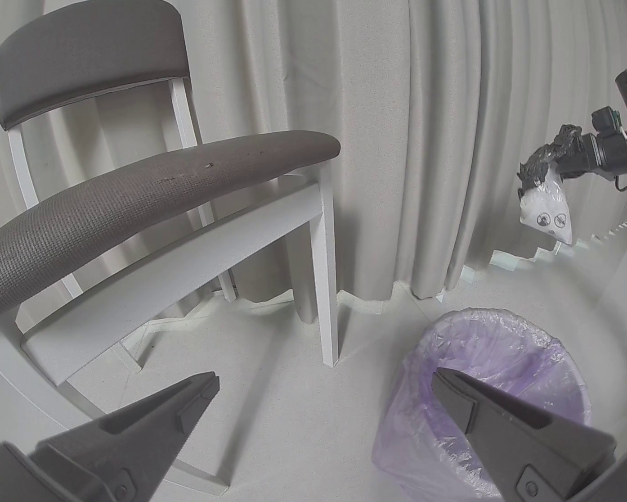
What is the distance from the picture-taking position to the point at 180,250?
16.0 centimetres

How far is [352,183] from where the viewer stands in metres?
0.485

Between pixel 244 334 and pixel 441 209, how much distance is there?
562 mm

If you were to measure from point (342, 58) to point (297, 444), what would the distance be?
0.717 metres

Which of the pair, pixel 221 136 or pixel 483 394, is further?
pixel 221 136

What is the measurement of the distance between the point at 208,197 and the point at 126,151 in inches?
17.31

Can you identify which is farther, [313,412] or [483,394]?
[313,412]

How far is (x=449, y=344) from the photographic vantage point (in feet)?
0.846

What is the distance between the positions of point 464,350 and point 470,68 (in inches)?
19.83

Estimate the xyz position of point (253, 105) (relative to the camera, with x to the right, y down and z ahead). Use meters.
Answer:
(-0.117, -0.285, 0.405)

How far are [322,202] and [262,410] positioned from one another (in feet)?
1.321

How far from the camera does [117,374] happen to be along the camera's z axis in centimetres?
44.8

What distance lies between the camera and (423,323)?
55.5 centimetres

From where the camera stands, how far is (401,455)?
6.58 inches

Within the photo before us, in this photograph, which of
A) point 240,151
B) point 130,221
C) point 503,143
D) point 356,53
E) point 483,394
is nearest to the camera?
point 483,394

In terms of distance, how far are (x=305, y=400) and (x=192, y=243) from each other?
0.395m

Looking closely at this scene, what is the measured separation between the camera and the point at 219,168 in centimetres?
14.6

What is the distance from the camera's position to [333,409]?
15.38 inches

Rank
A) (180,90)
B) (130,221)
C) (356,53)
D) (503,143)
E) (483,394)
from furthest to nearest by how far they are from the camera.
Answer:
1. (503,143)
2. (180,90)
3. (356,53)
4. (130,221)
5. (483,394)

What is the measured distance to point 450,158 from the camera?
406mm

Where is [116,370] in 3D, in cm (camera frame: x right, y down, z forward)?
(-52.7, 31.1, 45.8)

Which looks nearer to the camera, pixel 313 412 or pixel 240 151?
pixel 240 151

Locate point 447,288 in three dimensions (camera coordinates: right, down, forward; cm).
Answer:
(38.9, 10.6, 60.9)
